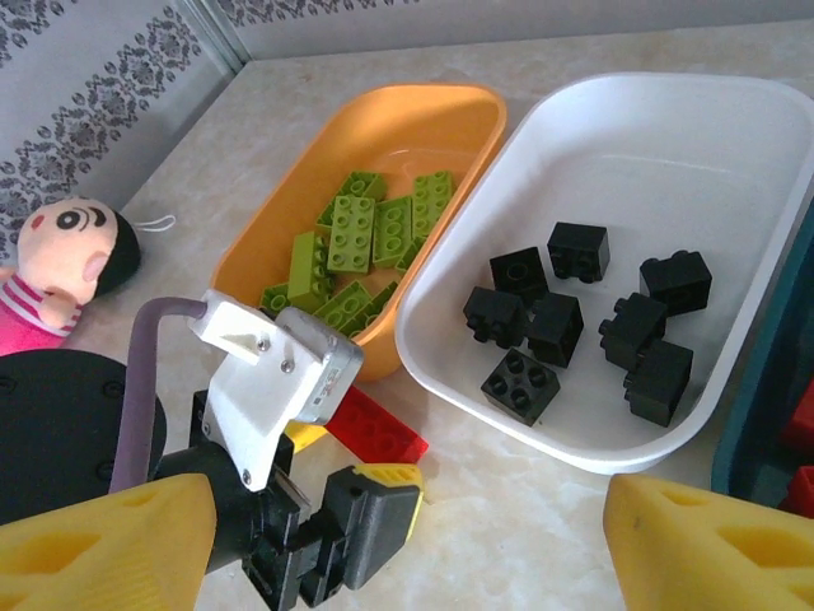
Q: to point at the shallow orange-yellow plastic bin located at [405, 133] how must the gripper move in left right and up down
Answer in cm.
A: Left by 0.1cm, up by 2.2cm
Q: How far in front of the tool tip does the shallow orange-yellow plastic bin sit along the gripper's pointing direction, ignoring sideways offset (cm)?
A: Approx. 39.9cm
